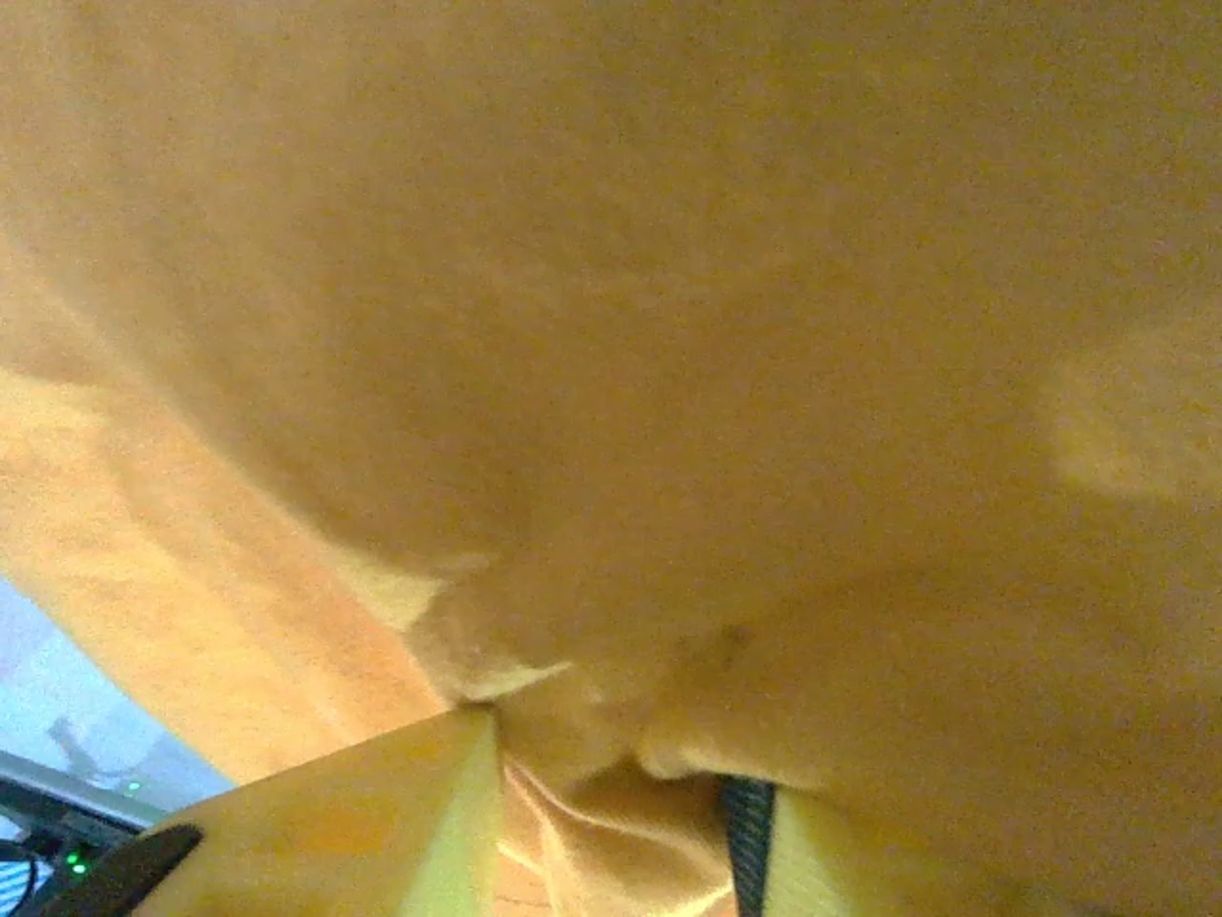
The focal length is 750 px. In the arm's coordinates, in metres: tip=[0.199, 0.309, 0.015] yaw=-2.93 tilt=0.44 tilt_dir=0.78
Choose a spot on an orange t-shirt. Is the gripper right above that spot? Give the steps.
Orange t-shirt: at (669, 287)
Where the gripper would land: (614, 744)
Error right in the image ≈ 0.002 m
Error up in the image ≈ 0.057 m
Image right, in the arm's axes = (cos(yaw), sin(yaw)) = (cos(-2.93), sin(-2.93)) = (-0.978, -0.210)
Image up, in the arm's axes = (-sin(yaw), cos(yaw)) = (0.210, -0.978)
Move = error right × image right + error up × image up = 0.002 × (-0.978, -0.210) + 0.057 × (0.210, -0.978) = (0.010, -0.056) m
New position = tip + move = (0.199, 0.309) + (0.010, -0.056) = (0.209, 0.253) m
Length of the move = √(0.010² + (-0.056)²) = 0.057 m
Lined up (within 0.02 m)? 0.057 ≥ 0.02, so no
